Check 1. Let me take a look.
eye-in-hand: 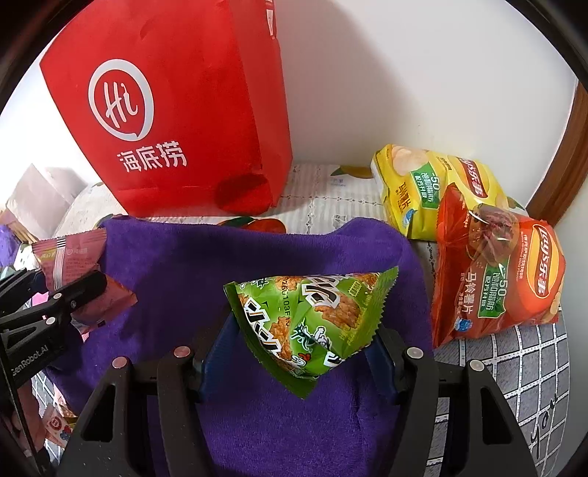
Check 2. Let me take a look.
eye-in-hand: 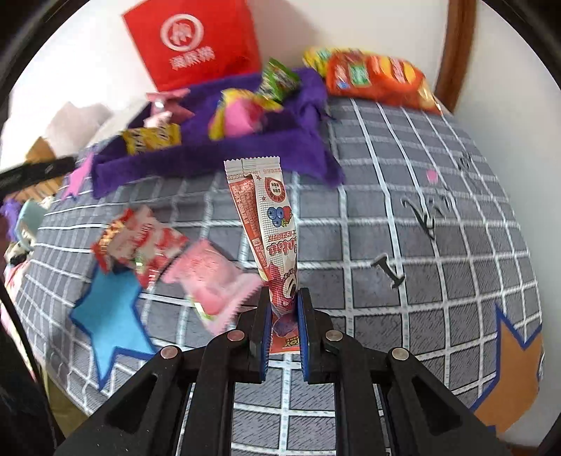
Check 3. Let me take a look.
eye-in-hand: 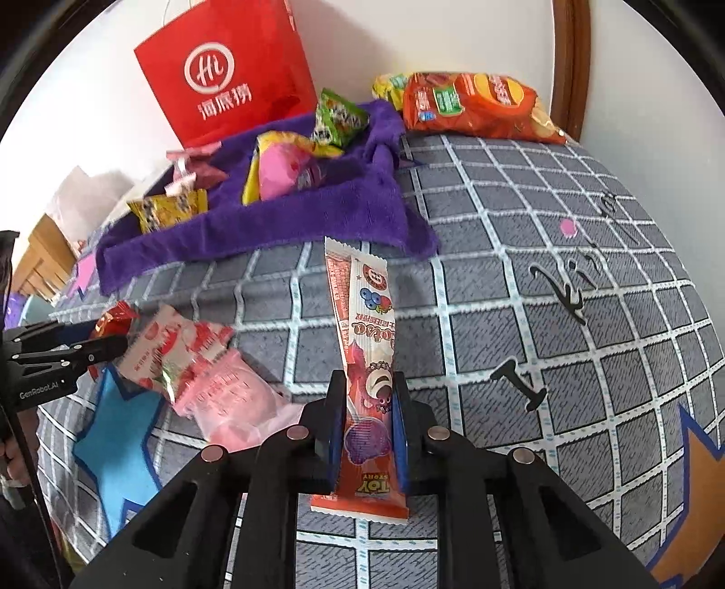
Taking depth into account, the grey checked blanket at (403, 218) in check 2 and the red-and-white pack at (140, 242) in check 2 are 0.251m apart.
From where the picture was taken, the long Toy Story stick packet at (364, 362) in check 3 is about 0.104m away.
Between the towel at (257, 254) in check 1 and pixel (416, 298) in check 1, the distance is 0.120m.
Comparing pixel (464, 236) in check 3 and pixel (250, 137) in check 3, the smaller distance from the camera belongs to pixel (464, 236) in check 3.
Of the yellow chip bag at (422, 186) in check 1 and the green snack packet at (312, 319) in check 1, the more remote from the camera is the yellow chip bag.
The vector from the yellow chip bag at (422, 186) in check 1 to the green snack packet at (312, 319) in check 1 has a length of 0.159m.
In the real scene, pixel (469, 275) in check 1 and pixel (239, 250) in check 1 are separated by 0.175m, point to point.
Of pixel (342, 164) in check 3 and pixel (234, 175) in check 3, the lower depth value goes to pixel (342, 164) in check 3.
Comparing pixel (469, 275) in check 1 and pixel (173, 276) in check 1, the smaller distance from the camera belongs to pixel (469, 275) in check 1.
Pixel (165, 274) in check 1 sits 0.190m from the camera.
